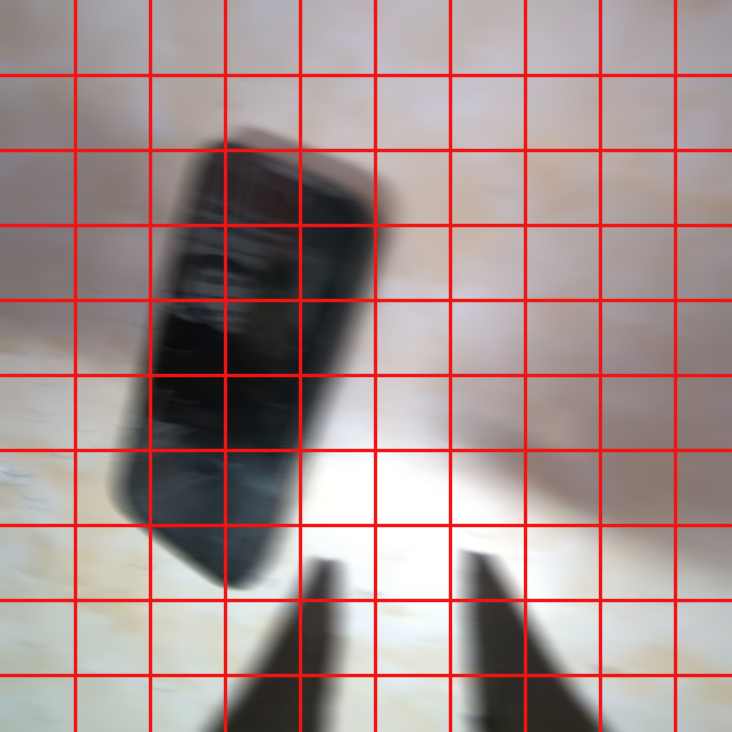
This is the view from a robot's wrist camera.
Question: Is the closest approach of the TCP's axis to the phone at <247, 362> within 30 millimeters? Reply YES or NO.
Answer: NO.

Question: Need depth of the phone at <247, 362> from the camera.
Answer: ~153 millimeters.

